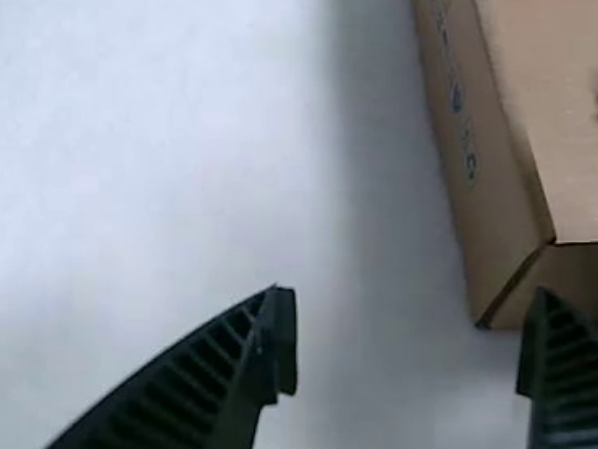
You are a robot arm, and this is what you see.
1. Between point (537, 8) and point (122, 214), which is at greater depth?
point (537, 8)
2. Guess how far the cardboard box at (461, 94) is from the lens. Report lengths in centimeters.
~20.3 cm
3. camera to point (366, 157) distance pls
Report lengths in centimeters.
~22.3 cm
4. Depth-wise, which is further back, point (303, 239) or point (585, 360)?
point (303, 239)
